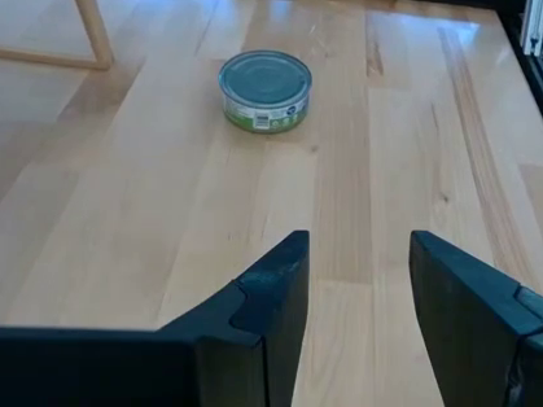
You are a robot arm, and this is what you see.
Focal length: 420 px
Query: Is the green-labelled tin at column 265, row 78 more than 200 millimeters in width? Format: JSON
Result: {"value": false}
